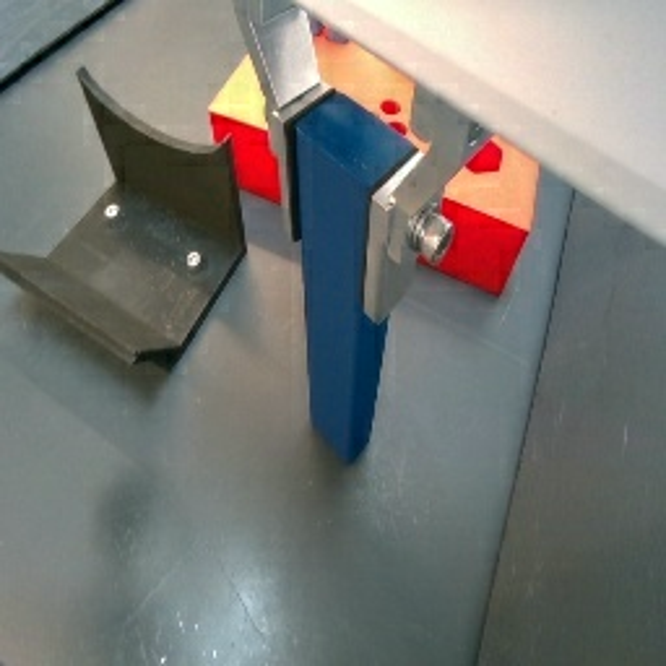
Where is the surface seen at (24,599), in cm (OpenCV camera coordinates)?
(-14.9, 9.9, 19.9)

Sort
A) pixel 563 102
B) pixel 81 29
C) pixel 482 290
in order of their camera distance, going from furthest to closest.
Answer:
pixel 81 29 > pixel 482 290 > pixel 563 102

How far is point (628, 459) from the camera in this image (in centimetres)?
18.7

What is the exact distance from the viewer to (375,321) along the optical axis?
14.4 centimetres

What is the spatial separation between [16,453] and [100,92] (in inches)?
7.09

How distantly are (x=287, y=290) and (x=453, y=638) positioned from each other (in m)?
0.184

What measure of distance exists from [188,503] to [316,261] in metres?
0.132

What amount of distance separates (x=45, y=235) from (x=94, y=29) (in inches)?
8.95

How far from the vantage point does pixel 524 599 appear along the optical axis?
18.6 cm

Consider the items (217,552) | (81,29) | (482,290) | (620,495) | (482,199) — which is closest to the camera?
(620,495)

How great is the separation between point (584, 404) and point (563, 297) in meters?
0.074

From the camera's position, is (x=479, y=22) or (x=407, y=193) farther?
(x=407, y=193)

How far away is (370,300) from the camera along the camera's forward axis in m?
0.141

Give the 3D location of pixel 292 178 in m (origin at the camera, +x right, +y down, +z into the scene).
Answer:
(-0.011, -0.041, 0.142)

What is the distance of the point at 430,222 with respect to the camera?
0.364 ft

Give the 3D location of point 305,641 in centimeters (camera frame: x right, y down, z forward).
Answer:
(-1.0, 11.2, 19.5)

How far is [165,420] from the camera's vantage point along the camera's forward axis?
0.242 meters

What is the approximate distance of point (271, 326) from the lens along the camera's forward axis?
0.890 ft

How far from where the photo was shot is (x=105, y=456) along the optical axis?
0.231 meters

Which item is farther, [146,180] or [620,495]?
[146,180]

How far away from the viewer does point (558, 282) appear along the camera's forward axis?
0.931ft

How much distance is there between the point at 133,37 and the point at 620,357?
480 mm

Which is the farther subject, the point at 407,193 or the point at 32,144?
the point at 32,144
